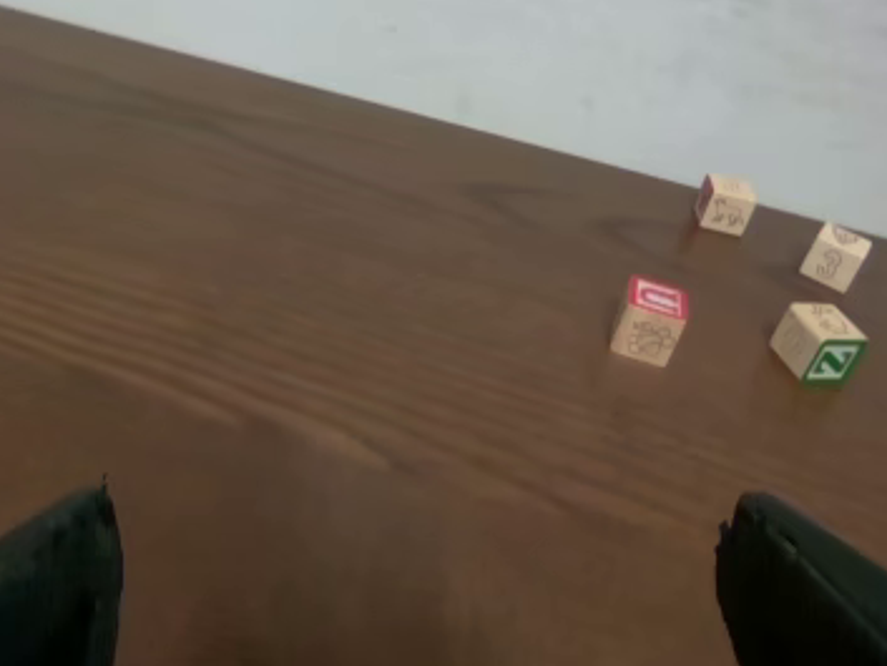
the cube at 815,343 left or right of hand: right
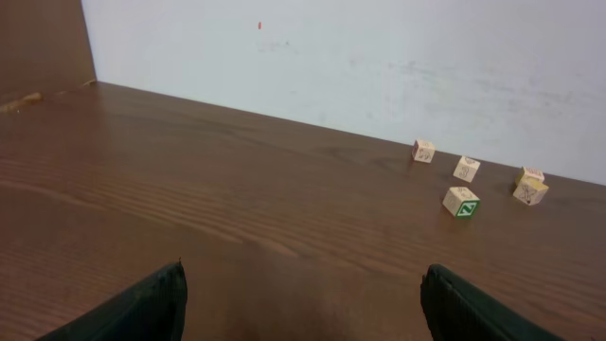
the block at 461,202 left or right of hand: right
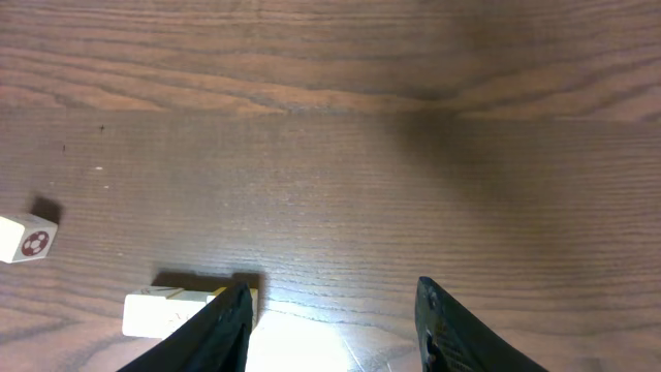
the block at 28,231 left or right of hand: left
